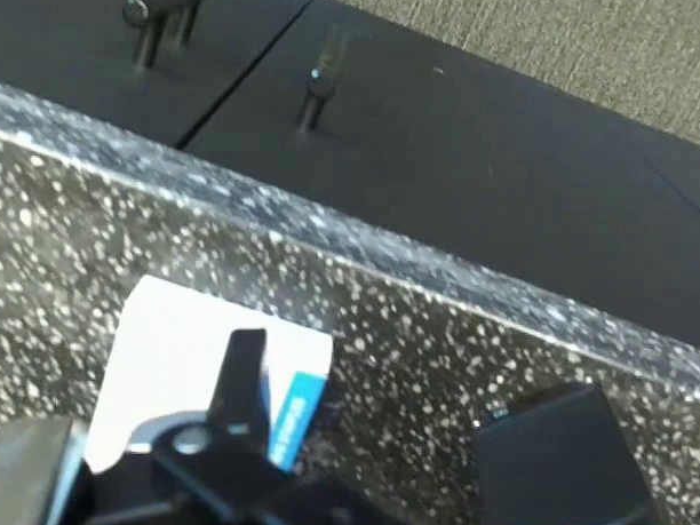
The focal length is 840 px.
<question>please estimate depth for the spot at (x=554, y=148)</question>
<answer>0.593 m</answer>
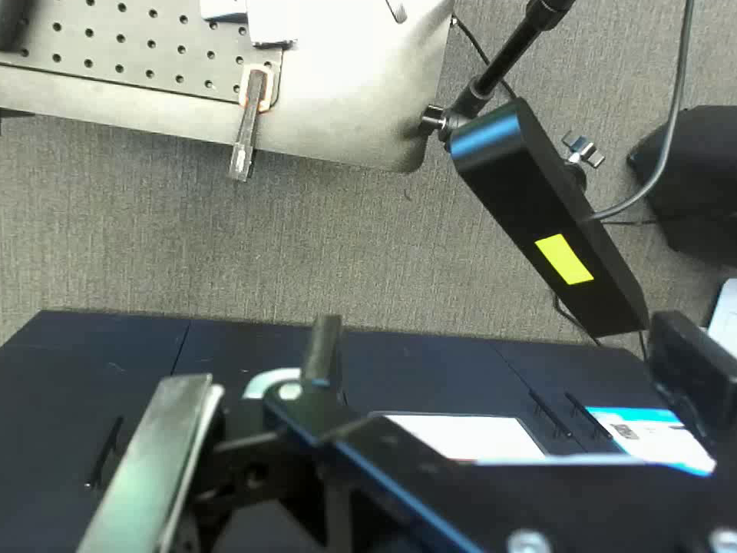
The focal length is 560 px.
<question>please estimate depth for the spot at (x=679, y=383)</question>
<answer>0.139 m</answer>
